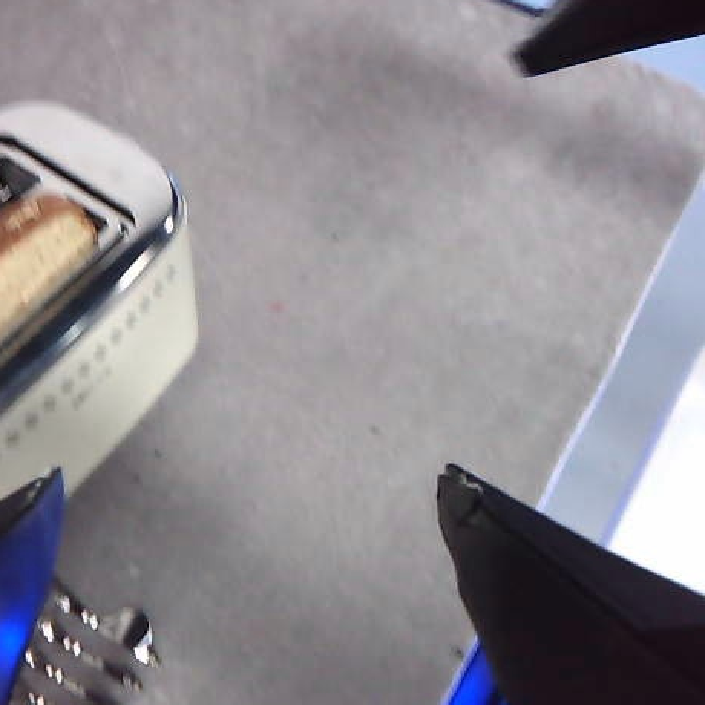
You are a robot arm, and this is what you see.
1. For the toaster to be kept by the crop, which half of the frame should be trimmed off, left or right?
Right
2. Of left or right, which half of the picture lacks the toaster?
Right
